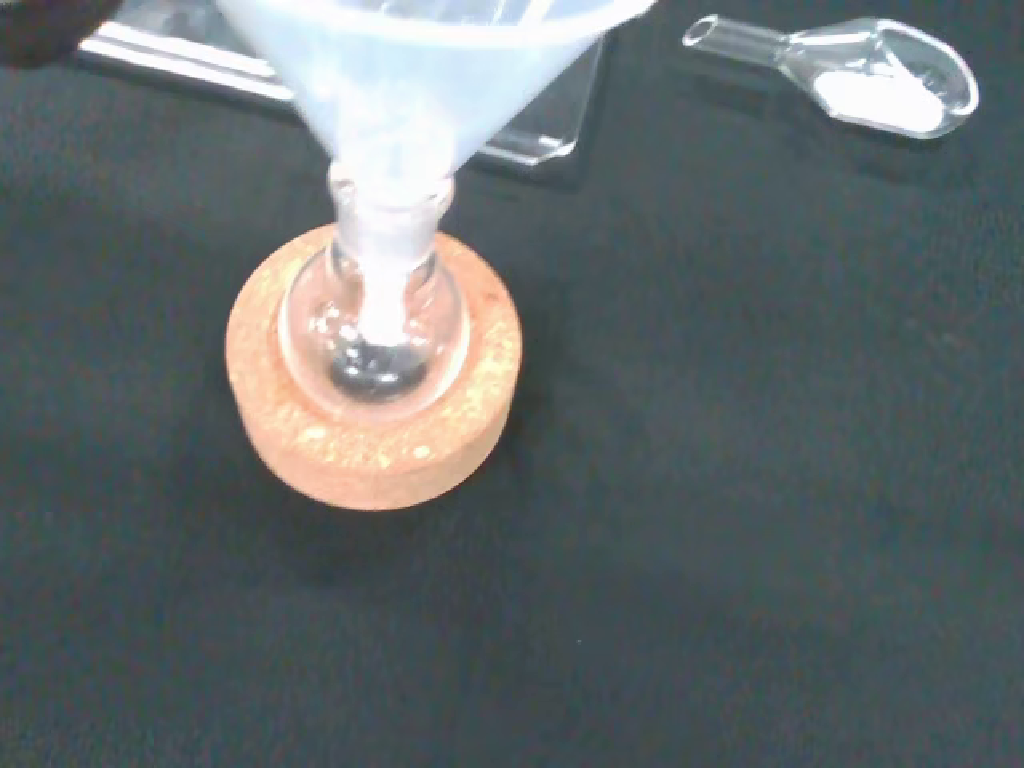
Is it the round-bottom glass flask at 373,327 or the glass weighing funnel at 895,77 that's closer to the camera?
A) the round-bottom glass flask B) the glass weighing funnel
A
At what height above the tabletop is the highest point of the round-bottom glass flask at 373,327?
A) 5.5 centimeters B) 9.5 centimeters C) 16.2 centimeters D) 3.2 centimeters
B
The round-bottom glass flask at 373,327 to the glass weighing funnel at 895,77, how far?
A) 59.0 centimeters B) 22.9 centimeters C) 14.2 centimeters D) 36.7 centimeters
B
